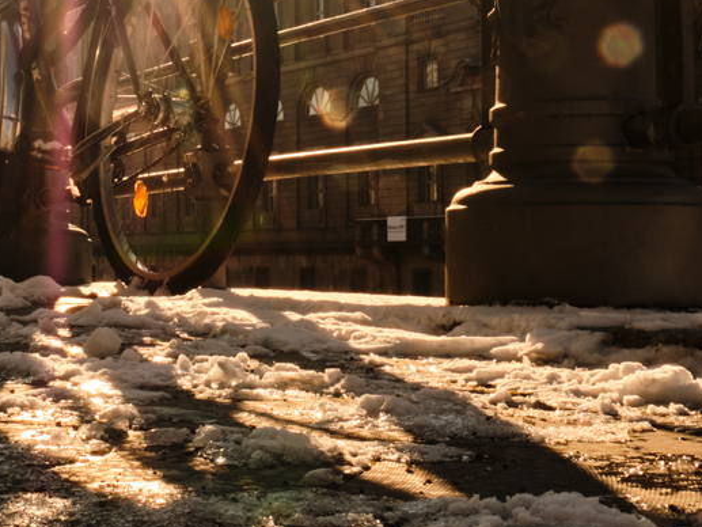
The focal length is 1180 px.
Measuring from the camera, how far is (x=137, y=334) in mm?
3299

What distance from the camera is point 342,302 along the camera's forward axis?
4.05 metres

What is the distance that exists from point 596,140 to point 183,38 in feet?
5.26

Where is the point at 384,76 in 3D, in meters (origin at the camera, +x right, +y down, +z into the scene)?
(0.90, -4.99, 31.45)

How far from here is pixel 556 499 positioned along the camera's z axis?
52.8 inches

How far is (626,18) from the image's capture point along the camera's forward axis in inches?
135

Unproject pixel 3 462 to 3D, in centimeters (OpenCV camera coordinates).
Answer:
(-48, 27, 162)

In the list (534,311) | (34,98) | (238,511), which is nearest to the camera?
(238,511)

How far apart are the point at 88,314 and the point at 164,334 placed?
30 cm

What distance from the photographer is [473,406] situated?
6.93 ft

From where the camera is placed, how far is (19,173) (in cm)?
487

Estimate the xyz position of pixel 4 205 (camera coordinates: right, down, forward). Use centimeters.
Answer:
(-145, -24, 488)

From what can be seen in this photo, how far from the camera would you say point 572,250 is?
130 inches

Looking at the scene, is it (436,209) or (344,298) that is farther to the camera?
(436,209)

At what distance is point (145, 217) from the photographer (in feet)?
15.0

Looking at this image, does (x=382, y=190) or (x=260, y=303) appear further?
(x=382, y=190)

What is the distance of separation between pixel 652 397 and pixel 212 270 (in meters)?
2.20

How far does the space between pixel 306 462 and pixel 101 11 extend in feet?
11.5

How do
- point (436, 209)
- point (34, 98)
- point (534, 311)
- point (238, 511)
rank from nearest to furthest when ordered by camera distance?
point (238, 511) < point (534, 311) < point (34, 98) < point (436, 209)

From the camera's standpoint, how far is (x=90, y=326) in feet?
11.0

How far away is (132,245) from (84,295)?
0.50m

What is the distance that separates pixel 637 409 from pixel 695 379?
227 millimetres

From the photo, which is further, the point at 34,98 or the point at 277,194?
the point at 277,194
